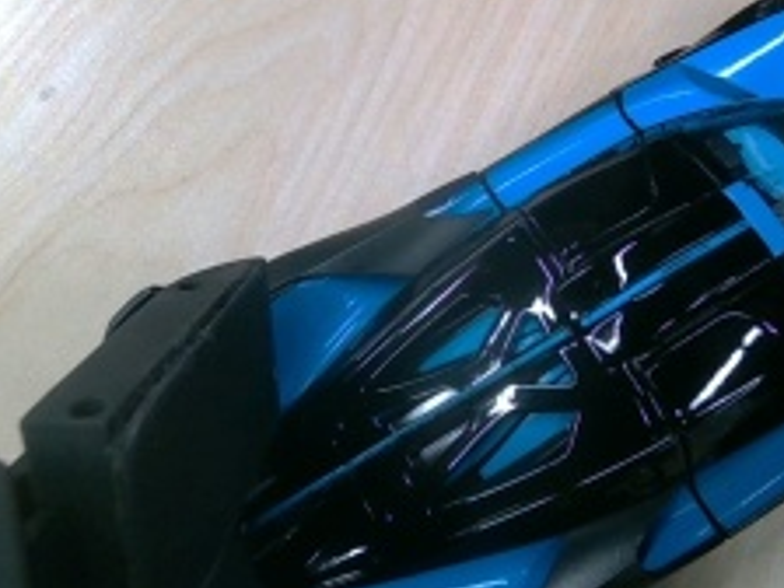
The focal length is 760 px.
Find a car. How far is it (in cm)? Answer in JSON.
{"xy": [561, 337], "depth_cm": 9.6}
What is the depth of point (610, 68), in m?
0.15
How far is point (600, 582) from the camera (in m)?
0.09
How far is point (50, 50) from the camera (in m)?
0.16
